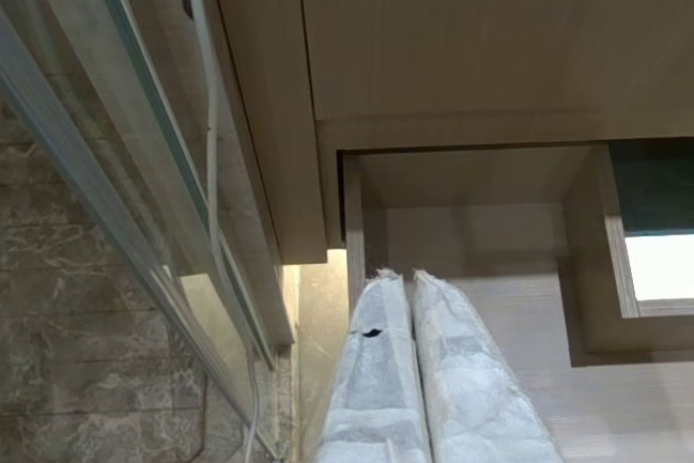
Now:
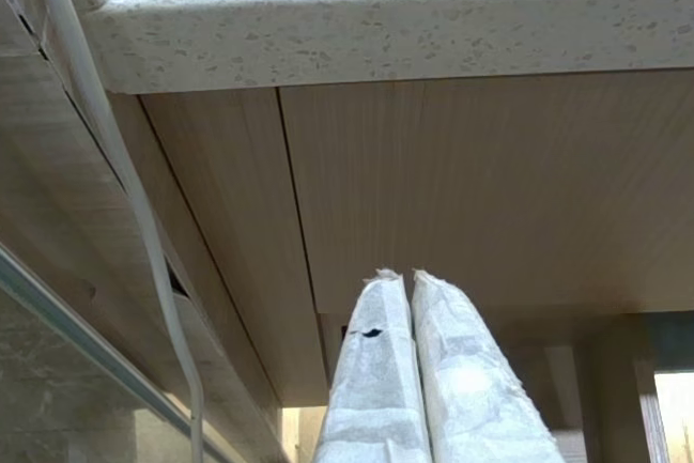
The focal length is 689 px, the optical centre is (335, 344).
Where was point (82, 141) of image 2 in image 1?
out of view
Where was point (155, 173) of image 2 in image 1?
out of view
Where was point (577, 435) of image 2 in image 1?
[553, 278]
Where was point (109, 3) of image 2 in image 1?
out of view
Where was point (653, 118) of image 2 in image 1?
out of view
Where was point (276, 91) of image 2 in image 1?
out of view
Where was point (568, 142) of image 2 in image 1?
out of view
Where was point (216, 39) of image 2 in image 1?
out of view
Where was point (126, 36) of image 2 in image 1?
out of view
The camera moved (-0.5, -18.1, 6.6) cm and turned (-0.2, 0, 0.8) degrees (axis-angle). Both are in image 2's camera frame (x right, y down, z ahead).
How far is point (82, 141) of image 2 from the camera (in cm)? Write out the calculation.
Match in image 1: out of view, so can't triangulate
Estimated depth ≈ 23.3 cm
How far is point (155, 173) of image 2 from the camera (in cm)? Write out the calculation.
Match in image 1: out of view, so can't triangulate
Estimated depth ≈ 30.6 cm
